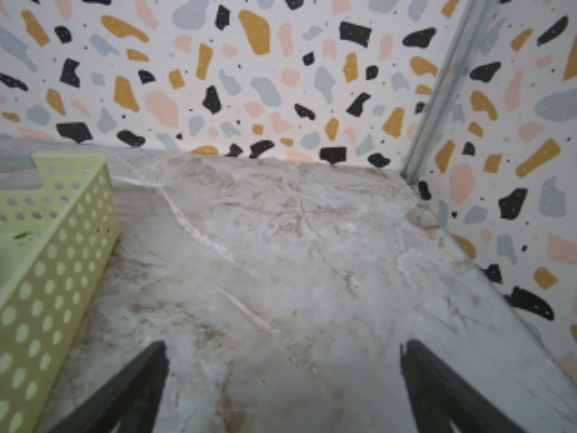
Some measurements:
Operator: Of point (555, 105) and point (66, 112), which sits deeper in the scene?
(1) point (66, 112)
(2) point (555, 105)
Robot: (1)
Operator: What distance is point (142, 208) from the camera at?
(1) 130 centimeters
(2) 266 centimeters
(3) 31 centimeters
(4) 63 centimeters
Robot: (3)
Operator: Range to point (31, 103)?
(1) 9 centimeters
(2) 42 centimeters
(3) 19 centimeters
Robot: (2)
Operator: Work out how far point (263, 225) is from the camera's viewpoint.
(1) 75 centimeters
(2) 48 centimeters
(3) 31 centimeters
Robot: (3)
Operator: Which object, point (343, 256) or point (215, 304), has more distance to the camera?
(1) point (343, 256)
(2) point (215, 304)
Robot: (1)
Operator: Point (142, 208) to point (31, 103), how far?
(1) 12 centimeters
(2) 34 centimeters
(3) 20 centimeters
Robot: (2)
